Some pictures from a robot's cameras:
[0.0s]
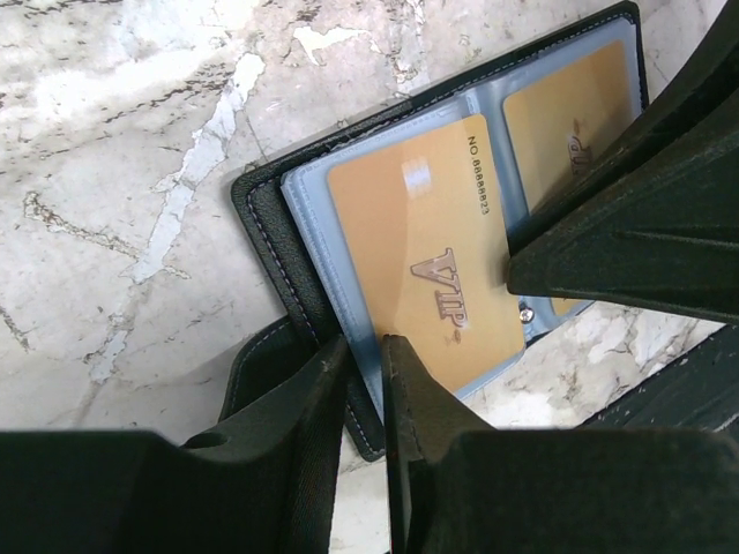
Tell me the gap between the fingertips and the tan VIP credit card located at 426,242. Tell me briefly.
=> Close to 36 millimetres.
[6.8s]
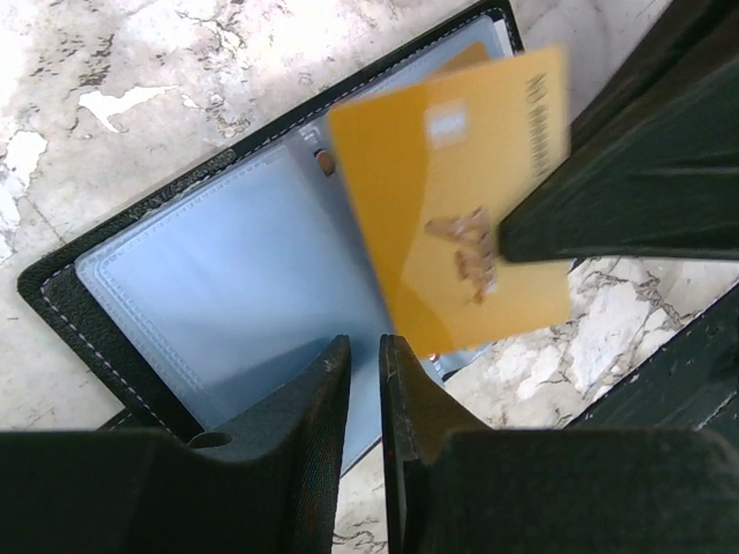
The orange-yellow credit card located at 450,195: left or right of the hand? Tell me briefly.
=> My answer: right.
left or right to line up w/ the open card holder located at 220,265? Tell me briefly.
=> Hmm, left.
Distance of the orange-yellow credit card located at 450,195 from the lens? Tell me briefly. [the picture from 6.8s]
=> Approximately 128 millimetres.
